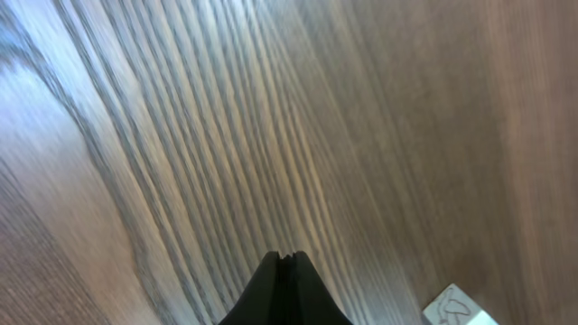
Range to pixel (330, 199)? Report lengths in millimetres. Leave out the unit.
179

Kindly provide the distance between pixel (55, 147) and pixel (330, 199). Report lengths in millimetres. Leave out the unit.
151

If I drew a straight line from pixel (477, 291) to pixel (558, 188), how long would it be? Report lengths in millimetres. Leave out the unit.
93

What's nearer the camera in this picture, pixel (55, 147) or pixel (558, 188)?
pixel (55, 147)

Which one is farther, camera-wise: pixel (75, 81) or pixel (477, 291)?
pixel (477, 291)

